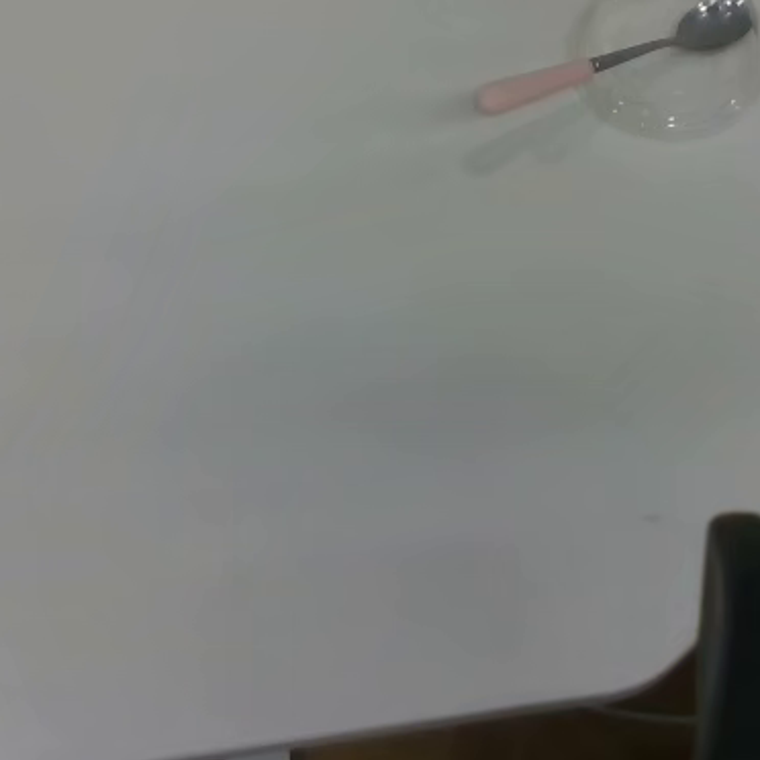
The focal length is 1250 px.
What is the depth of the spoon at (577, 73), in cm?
57.3
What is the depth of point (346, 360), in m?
0.50
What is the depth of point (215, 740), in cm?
44.0
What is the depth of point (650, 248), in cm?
52.0
